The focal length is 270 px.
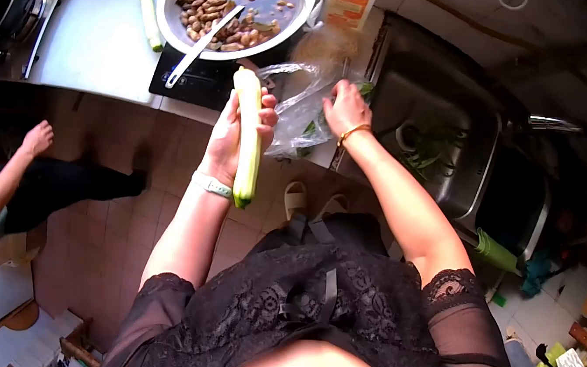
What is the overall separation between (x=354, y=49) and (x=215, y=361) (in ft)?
2.00

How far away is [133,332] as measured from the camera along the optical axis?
0.22 meters

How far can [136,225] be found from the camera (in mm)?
1501

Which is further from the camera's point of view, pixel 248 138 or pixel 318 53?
pixel 318 53

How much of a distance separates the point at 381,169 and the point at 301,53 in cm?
29.6

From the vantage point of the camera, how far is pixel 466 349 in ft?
0.59

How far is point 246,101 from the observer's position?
385 millimetres

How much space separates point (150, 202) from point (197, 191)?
51.12 inches

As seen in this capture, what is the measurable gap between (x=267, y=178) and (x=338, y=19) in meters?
0.94

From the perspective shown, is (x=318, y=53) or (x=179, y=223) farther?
(x=318, y=53)

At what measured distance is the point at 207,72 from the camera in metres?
0.55

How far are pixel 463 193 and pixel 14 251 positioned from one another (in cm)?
271.0

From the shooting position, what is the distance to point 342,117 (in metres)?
0.47

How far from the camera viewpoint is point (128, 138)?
1.29 m

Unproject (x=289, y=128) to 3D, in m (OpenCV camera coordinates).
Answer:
(-0.007, -0.126, 0.603)

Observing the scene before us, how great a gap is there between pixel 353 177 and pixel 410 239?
0.30 meters

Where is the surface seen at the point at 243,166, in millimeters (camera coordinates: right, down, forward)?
(-70, -25, 374)

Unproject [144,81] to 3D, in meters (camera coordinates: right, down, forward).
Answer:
(-0.359, -0.273, 0.571)

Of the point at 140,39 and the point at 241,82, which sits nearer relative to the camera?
the point at 241,82

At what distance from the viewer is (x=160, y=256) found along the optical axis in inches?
13.84

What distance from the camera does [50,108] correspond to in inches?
42.21
